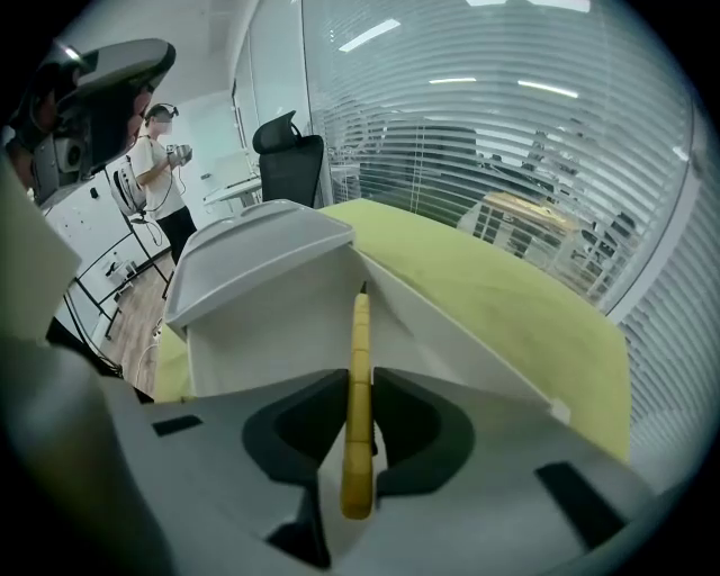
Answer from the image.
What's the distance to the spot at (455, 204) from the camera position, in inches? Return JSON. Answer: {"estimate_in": 14.0}
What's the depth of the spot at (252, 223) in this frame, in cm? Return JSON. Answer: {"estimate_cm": 20.8}
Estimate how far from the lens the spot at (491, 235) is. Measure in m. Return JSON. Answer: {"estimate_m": 0.318}
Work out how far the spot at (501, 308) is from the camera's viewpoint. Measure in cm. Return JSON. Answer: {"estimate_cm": 18.8}
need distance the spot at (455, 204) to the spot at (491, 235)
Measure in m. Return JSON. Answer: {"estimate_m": 0.112}
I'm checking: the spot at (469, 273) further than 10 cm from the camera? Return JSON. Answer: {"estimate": true}
